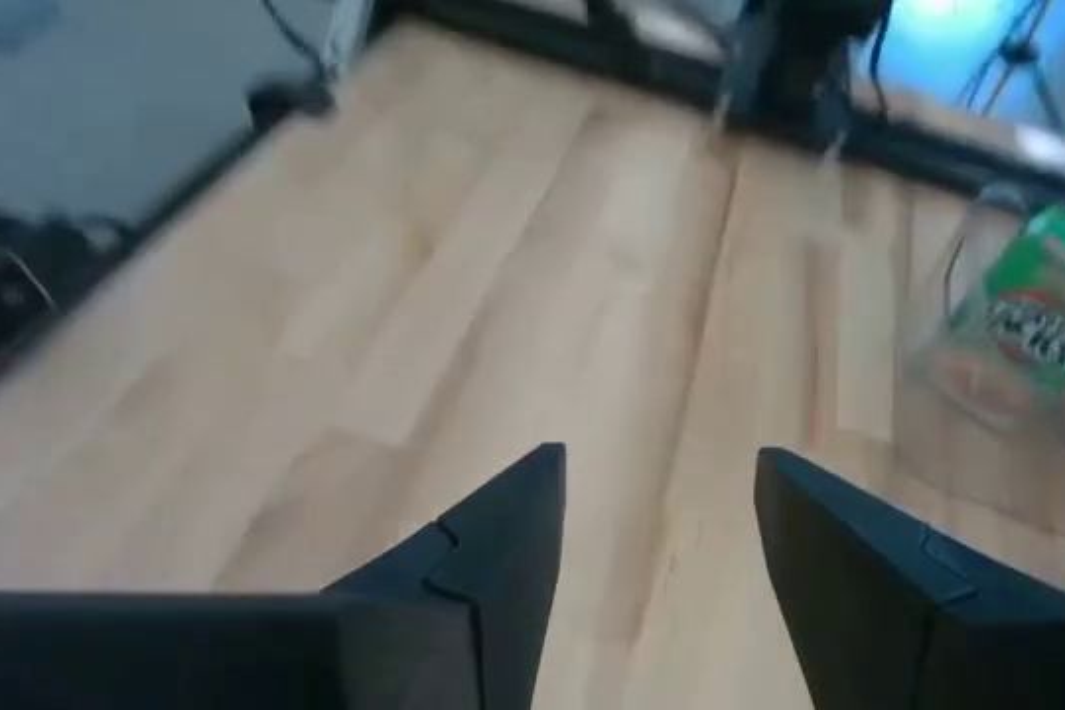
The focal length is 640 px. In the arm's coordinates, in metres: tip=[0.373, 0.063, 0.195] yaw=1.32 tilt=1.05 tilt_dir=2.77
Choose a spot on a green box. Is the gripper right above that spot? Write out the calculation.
Green box: pixel (1044, 316)
Going straight down, the gripper lands at: (544, 704)
Offset right in the picture ≈ 0.250 m
Offset up in the picture ≈ 0.181 m
Picture right, in the arm's axes = (cos(yaw), sin(yaw)) = (cos(1.32), sin(1.32)) = (0.248, 0.969)
Picture up, in the arm's axes = (-sin(yaw), cos(yaw)) = (-0.969, 0.248)
Move = offset right * picture right + offset up * picture up = 0.250 * (0.248, 0.969) + 0.181 * (-0.969, 0.248) = (-0.113, 0.287) m
Goal = tip + move = (0.373, 0.063) + (-0.113, 0.287) = (0.260, 0.350) m
Length of the move = sqrt((-0.113)^2 + 0.287^2) = 0.308 m
Lined up (within 0.02 m)? 0.308 >= 0.02, so no
